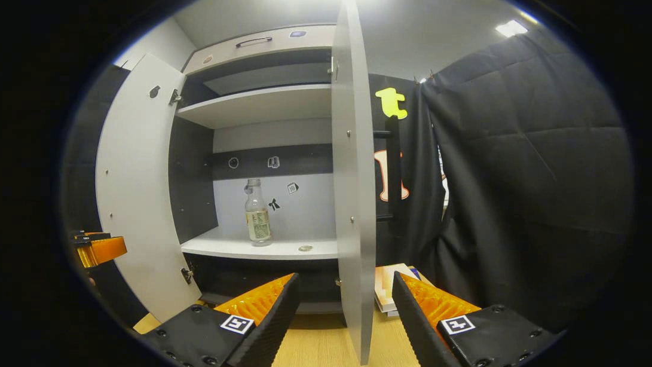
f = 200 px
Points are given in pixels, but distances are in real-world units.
Question: Tell me how far it is between the spot at column 303, row 334 and the spot at column 277, row 204.
Answer: 48.5 cm

Question: How far away does the spot at column 415, row 187 sit from the point where this was shot?
Answer: 97.8 cm

Question: Is the camera more than 40 cm away from the spot at column 489, row 165?
Answer: yes

Question: Is the spot at column 277, row 204 in excess of 41 cm from the lens?
Answer: yes

Question: Can you tell how far the spot at column 303, row 334 is from the camera?
Answer: 39.6 cm

